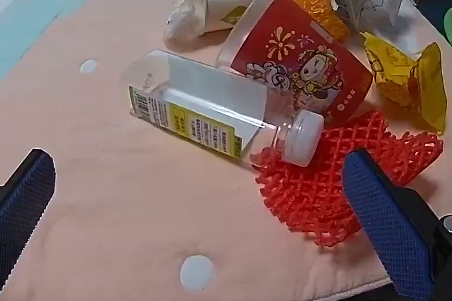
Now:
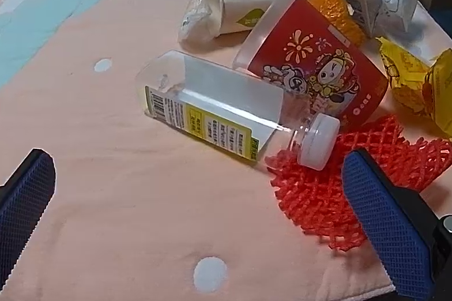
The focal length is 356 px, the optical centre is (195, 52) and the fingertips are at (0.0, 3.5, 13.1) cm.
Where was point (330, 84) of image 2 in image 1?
[313, 80]
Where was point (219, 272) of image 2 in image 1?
[206, 270]
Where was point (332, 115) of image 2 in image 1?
[316, 111]
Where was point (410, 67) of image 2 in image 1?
[395, 61]
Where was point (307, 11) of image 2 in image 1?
[289, 7]
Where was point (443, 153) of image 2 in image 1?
[427, 147]
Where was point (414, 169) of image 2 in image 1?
[397, 163]
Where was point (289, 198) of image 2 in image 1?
[274, 195]
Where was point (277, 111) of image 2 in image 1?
[261, 108]
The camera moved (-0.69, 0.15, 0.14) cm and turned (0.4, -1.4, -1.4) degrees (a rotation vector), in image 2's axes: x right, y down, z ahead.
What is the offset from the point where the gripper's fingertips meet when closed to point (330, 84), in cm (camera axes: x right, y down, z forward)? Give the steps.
Same point in image 1: (313, 80)
Lens distortion: small
Without the rotation = (313, 80) rotated by (-0.4, 1.4, 1.4) degrees = (322, 86)
Disparity in x = 322 - 330 = -8 px, too small to triangulate
Depth ~ 25.5 cm
Right of the camera ~ 10.2 cm
Down from the camera ~ 2.4 cm
Offset = (right, down, depth) - fingertips = (10.2, 2.4, 25.5) - (0.0, 3.5, 13.1) = (10.2, -1.1, 12.4) cm
Between the fingers? no
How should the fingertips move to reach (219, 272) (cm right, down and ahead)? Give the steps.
Same point in image 1: (206, 270)
Lens distortion: too large to triangulate
Depth ~ 19.7 cm
Right of the camera ~ 1.5 cm
Down from the camera ~ 14.2 cm
Offset = (right, down, depth) - fingertips = (1.5, 14.2, 19.7) - (0.0, 3.5, 13.1) = (1.5, 10.7, 6.6) cm
Between the fingers? no
